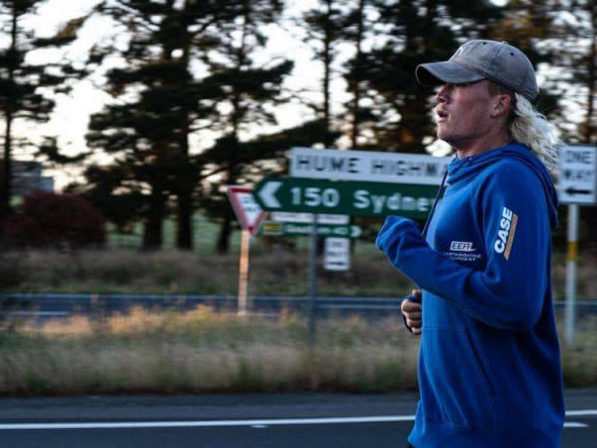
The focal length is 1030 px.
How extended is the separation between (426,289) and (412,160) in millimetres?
8031

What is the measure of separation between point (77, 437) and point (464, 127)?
16.2 ft

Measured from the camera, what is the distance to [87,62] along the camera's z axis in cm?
2803

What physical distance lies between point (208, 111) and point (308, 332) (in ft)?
62.6

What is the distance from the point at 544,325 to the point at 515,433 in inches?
10.2

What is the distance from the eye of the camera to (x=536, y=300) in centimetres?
219

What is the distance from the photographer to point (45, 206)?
25.6 meters

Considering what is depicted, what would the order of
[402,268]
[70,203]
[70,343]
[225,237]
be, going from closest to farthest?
[402,268], [70,343], [70,203], [225,237]

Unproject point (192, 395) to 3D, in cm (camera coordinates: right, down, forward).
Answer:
(-87, 141, 845)

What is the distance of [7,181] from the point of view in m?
30.0

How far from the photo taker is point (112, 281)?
23297 millimetres

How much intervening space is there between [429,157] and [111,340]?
3664 mm

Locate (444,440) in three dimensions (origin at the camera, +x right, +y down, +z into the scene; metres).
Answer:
(0.34, 0.51, 2.41)

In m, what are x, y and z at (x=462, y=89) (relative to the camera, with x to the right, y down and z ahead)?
(0.39, -0.32, 2.45)

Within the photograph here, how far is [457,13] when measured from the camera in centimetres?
2949

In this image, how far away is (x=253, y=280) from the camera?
2352 centimetres

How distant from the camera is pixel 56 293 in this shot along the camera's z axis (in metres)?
20.7

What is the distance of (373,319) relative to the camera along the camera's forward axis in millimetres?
15553

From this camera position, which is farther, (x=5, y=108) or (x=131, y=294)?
(x=5, y=108)

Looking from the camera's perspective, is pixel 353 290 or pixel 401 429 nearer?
pixel 401 429

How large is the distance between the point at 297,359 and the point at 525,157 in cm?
694

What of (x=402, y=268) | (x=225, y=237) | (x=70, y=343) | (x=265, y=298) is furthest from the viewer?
(x=225, y=237)
